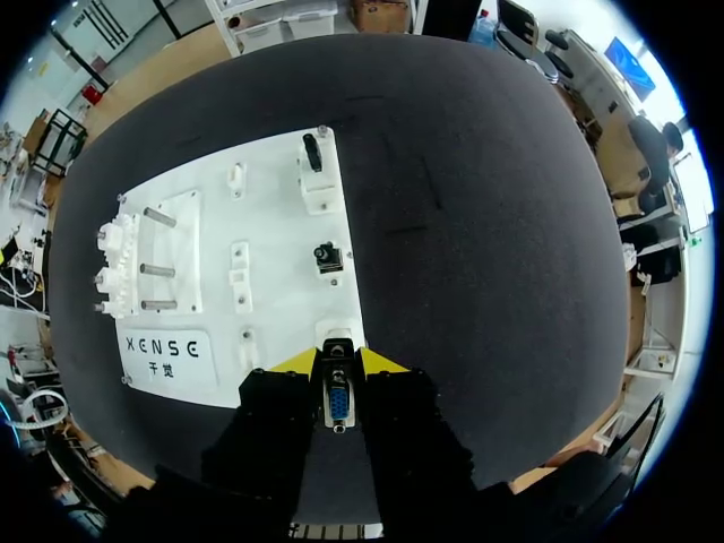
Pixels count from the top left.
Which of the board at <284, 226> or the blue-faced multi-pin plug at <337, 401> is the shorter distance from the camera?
Pretty sure it's the blue-faced multi-pin plug.
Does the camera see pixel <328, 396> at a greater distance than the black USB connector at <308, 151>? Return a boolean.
False
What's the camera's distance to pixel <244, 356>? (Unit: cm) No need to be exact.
It's about 18 cm away.
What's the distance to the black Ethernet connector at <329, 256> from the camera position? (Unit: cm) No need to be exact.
Somewhere near 17 cm.
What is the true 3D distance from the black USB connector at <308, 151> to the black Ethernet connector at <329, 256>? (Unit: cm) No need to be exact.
Roughly 8 cm in a straight line.
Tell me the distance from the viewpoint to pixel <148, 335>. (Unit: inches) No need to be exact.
Approximately 7 in.
